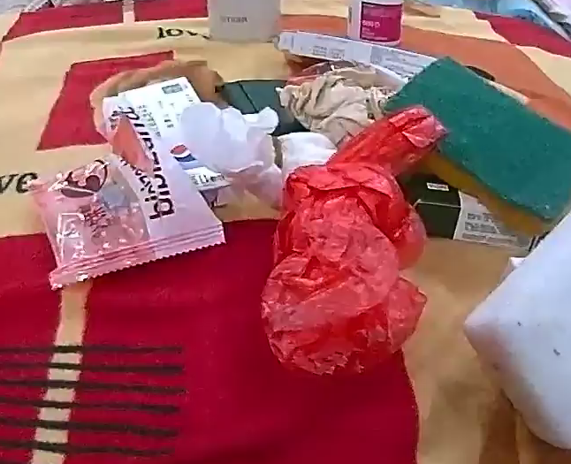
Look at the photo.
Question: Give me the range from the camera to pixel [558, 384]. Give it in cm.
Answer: 15.9 centimeters

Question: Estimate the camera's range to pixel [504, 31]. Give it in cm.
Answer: 58.5 centimeters

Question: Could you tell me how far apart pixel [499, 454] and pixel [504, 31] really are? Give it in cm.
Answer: 55.6 centimeters

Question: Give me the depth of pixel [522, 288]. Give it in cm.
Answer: 16.8 centimeters

